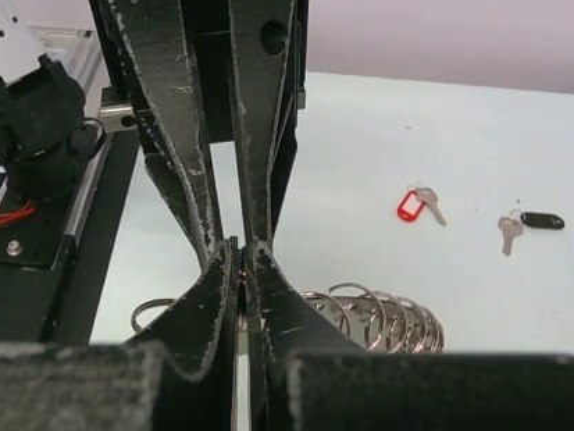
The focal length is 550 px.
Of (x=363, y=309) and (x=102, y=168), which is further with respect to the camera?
(x=102, y=168)

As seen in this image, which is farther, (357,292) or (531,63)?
(531,63)

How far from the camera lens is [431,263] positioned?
558 millimetres

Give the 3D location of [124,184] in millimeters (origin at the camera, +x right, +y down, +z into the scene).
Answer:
(-177, -34, 581)

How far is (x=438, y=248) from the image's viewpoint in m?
0.573

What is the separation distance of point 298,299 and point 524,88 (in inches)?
33.38

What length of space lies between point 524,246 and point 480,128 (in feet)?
0.618

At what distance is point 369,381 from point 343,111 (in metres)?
0.684

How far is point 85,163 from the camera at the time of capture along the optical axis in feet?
1.886

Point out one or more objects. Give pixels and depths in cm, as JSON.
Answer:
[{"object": "black key", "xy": [534, 221], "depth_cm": 60.9}, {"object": "red key", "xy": [413, 205], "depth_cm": 60.5}]

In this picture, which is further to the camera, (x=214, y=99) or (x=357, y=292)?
(x=357, y=292)

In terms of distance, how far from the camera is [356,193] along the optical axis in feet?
1.995

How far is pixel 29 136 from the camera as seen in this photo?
44.7 cm

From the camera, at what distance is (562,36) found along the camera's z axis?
2.545 ft

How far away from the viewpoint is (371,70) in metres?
0.816

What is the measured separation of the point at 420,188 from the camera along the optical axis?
24.63 inches

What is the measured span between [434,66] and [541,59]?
15.2 cm

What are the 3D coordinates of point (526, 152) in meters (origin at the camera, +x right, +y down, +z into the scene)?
(0.296, -0.079, 0.691)
